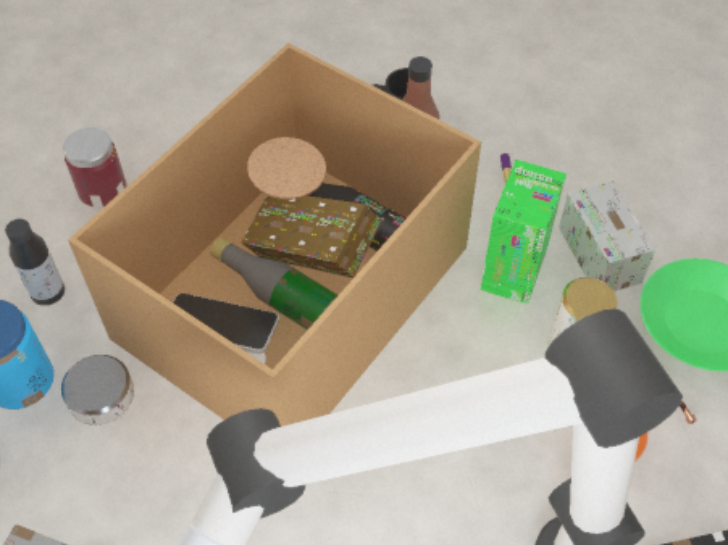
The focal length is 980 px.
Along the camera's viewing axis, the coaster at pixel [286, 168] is 1.27 m out.
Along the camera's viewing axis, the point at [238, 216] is 1.40 m out.
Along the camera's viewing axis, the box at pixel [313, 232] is 1.20 m out.
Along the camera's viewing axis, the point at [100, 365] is 1.22 m out.
